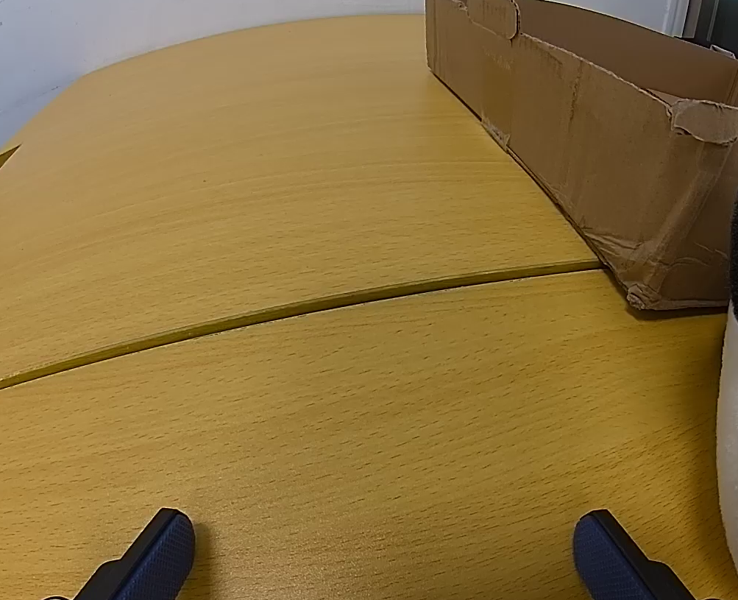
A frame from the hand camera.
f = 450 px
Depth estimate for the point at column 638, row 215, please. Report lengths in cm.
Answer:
14.5 cm.
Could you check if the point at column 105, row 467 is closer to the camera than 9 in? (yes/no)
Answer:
Yes.
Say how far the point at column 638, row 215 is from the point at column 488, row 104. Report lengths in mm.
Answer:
156 mm.
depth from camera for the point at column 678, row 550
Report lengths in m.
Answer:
0.092 m.
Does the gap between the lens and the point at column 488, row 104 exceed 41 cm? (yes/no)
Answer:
No.
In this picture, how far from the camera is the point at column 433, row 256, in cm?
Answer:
18.2 cm.
